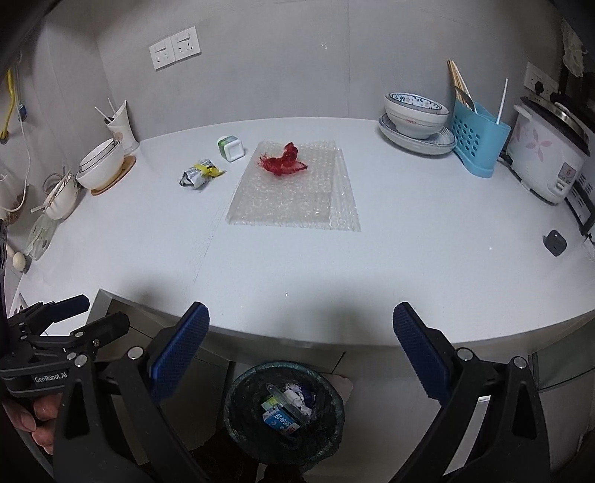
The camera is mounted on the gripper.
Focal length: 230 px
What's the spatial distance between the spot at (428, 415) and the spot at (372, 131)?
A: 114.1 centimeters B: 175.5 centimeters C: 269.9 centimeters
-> A: 114.1 centimeters
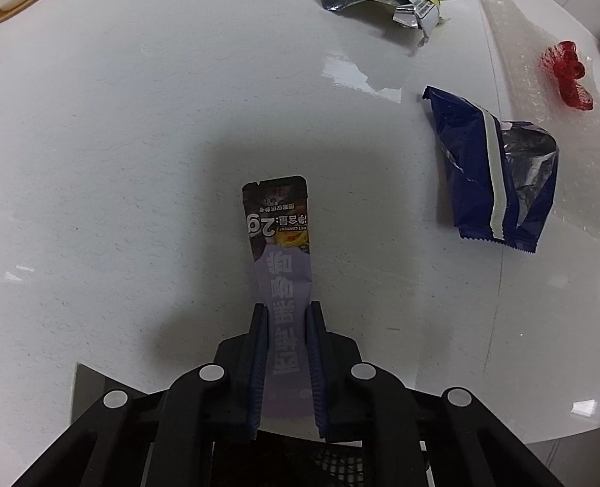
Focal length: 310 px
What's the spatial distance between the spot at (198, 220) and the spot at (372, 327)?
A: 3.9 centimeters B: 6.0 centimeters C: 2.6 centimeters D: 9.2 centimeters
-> D: 9.2 centimeters
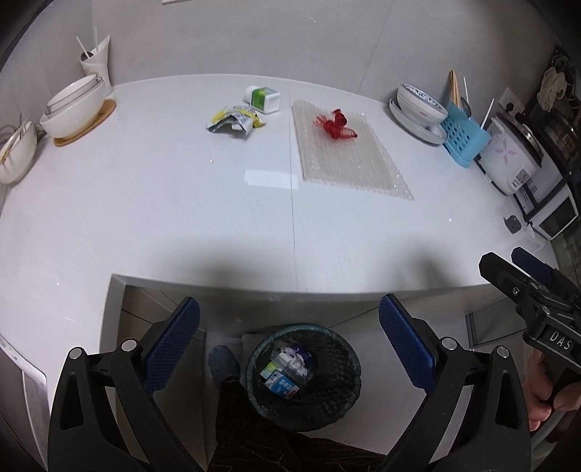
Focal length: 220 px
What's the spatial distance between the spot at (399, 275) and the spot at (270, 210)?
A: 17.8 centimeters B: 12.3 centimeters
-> A: 17.8 centimeters
